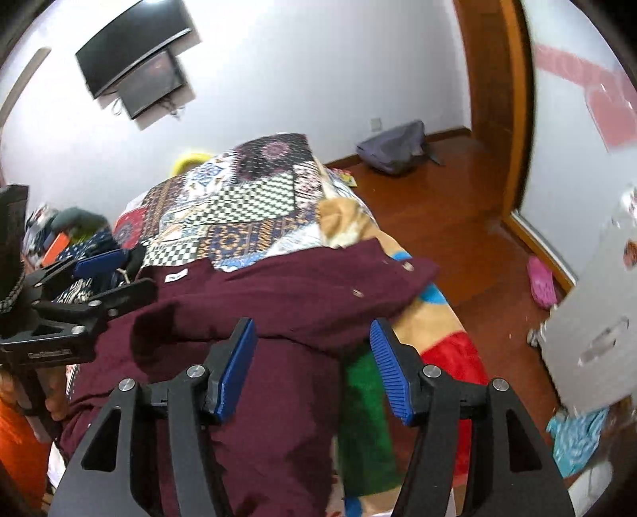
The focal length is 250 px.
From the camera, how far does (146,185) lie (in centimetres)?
136.3

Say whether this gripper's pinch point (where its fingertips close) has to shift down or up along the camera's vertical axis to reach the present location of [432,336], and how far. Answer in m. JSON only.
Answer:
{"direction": "down", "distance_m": 0.035}

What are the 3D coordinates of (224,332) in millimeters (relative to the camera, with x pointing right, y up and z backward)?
(-72, -58, -192)

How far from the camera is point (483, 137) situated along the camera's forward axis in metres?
1.326

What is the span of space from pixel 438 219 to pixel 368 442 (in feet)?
3.714

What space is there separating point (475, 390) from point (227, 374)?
0.088 metres

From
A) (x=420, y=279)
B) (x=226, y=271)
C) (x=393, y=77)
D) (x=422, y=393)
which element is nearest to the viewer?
(x=422, y=393)

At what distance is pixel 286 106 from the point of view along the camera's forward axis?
1.268 m

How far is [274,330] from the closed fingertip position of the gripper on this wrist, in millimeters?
63

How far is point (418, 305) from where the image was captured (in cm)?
24.8

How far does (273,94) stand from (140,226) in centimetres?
108.3

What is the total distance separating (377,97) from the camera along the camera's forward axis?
1.310m

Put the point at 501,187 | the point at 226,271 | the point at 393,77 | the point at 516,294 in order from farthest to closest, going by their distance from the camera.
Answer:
the point at 393,77 > the point at 501,187 > the point at 516,294 > the point at 226,271

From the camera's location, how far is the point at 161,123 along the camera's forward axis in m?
1.116

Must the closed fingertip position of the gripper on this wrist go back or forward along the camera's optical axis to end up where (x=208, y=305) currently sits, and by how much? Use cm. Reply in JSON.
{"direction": "forward", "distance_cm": 6.6}

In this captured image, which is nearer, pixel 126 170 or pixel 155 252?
pixel 155 252

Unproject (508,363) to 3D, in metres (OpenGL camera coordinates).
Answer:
(0.652, -0.329, -0.561)

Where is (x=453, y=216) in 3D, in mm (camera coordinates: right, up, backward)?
(701, 234, -1044)

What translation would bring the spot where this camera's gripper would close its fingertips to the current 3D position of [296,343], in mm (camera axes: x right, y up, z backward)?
(-12, -24, -51)

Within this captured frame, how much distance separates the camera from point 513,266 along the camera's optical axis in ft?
2.504

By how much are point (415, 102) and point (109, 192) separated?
2292mm

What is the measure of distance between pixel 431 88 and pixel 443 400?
6.471 ft

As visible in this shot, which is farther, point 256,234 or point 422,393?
point 256,234

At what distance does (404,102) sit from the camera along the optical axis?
135.5 cm

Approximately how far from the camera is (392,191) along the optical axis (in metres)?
1.288

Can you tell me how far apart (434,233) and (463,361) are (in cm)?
95.9

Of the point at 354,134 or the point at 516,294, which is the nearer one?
the point at 516,294
